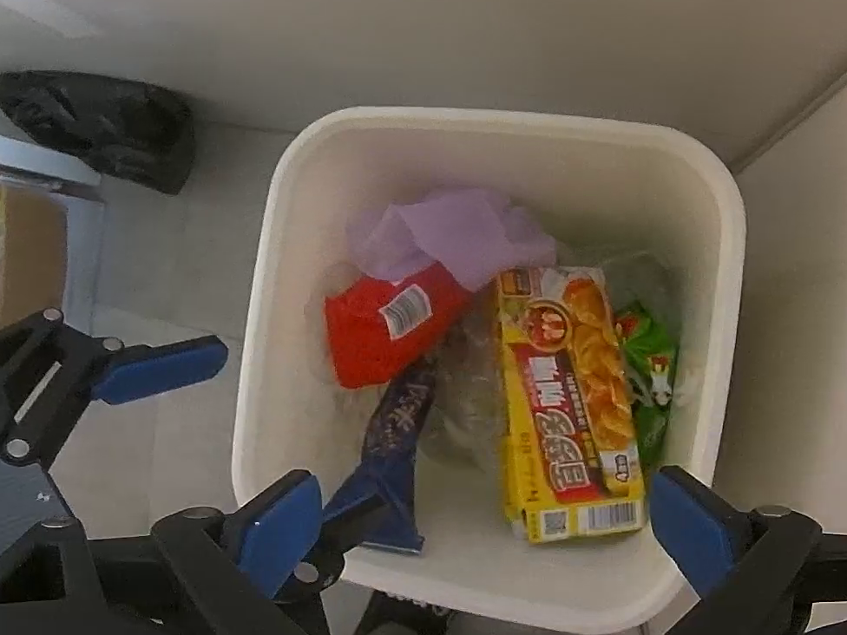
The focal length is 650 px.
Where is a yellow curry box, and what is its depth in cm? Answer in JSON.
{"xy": [567, 409], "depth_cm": 35.8}
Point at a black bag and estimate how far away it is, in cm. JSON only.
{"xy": [95, 127], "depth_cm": 58.1}
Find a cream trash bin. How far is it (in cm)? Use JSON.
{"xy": [725, 209], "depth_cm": 25.8}
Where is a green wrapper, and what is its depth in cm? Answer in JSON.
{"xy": [650, 382], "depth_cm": 37.1}
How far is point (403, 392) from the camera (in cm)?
38.5
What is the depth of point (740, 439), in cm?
35.4
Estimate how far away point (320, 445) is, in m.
0.348
